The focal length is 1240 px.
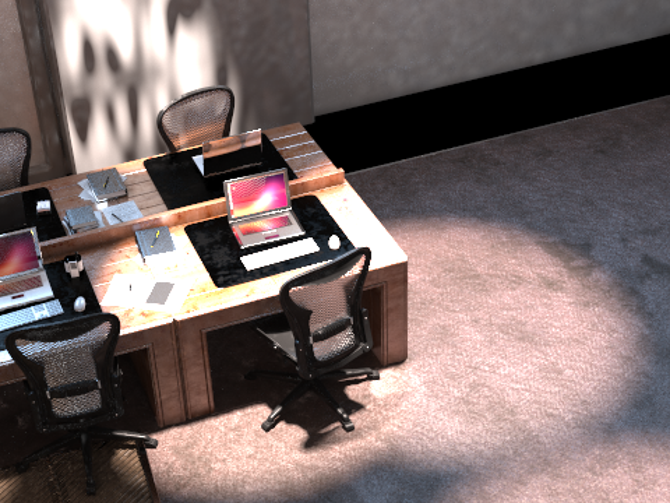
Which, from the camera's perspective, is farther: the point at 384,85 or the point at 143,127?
the point at 384,85

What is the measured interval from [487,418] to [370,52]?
3.79 m

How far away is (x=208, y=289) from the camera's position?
682 centimetres

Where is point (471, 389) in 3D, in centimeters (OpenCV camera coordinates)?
(77, 78, 721)

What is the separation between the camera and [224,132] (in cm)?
828

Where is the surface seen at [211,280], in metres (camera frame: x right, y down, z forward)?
(-0.69, 0.16, 6.90)

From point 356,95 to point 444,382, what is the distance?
11.2 ft

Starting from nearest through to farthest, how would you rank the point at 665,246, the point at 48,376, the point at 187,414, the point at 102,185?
the point at 48,376
the point at 187,414
the point at 102,185
the point at 665,246

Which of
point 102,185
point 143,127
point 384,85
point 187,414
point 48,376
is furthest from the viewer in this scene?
point 384,85

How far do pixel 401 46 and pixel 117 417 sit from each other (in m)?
4.56

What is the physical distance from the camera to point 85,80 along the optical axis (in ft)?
28.3

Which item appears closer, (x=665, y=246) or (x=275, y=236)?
(x=275, y=236)

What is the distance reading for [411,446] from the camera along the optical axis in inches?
269

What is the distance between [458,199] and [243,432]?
107 inches

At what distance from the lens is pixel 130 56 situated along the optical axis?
867 cm

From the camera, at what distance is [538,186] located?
8.95 meters

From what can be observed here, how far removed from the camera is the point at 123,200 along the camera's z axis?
7.61m

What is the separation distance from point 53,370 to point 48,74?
321 centimetres

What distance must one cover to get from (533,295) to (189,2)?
3.11 meters

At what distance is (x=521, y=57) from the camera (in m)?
10.4

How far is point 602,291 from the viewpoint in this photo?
26.0 feet

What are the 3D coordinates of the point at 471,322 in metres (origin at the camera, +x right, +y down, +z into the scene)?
(0.82, 0.43, 7.71)

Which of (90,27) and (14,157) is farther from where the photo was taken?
(90,27)
